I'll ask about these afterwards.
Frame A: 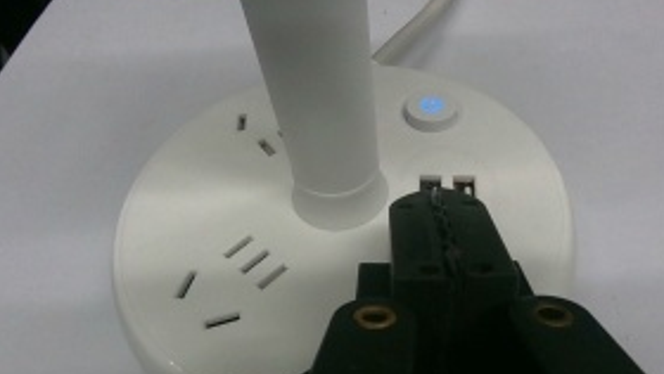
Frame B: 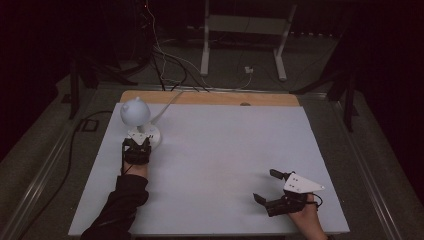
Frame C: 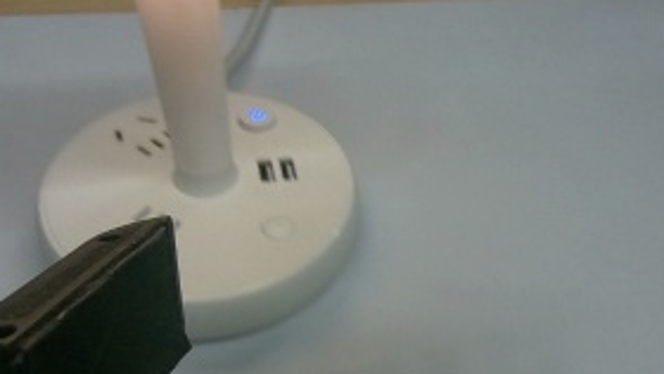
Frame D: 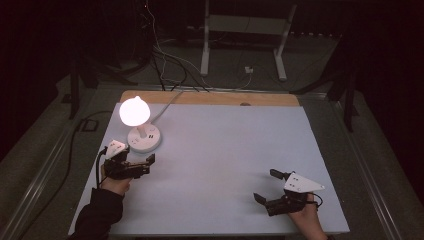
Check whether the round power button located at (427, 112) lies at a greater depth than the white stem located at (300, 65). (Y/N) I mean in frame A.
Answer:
Y
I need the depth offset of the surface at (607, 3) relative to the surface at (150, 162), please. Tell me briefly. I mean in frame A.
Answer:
Around 0.080 meters deeper.
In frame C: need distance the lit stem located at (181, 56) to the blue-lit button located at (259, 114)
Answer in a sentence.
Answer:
They're about 0.074 meters apart.
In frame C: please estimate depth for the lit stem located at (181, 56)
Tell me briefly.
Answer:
0.156 meters from the camera.
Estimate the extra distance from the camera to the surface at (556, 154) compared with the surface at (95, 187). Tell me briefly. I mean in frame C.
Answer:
By about 0.083 meters.
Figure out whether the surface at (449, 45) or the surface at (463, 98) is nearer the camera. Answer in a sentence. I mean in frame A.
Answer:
The surface at (463, 98) is closest.
